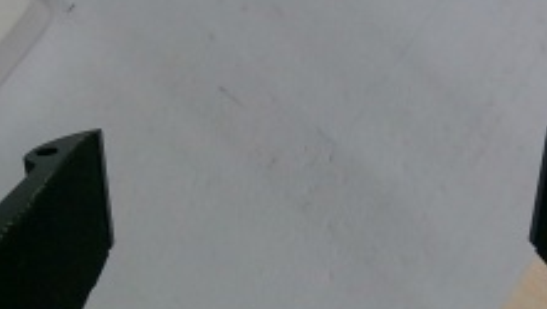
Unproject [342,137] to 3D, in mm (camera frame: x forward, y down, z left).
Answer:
(279, -9, -36)

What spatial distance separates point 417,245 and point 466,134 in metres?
0.065

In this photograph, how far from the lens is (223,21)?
272mm

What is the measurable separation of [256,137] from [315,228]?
0.182 feet

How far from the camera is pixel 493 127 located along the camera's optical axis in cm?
29.0

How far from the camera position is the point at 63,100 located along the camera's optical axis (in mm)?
262

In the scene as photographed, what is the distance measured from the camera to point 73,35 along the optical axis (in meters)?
0.262

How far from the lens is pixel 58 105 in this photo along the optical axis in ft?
0.858

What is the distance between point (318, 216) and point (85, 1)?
16.0 centimetres

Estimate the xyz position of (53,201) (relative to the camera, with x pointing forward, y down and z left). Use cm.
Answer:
(7.9, 0.7, 3.2)

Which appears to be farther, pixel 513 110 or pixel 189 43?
pixel 513 110

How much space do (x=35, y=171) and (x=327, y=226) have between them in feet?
0.685

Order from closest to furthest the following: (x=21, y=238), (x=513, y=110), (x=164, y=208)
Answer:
(x=21, y=238)
(x=164, y=208)
(x=513, y=110)

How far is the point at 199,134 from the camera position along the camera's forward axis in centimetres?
27.0

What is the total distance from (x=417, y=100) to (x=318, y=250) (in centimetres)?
9.4

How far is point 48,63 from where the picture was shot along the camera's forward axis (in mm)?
261

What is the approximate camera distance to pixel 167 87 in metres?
0.268

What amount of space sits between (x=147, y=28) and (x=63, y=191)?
19.9cm

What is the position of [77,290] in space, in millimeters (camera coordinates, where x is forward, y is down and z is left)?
(86, 22, 31)

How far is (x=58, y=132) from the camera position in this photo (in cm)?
26.2

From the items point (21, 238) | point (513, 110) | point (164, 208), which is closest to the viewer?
point (21, 238)
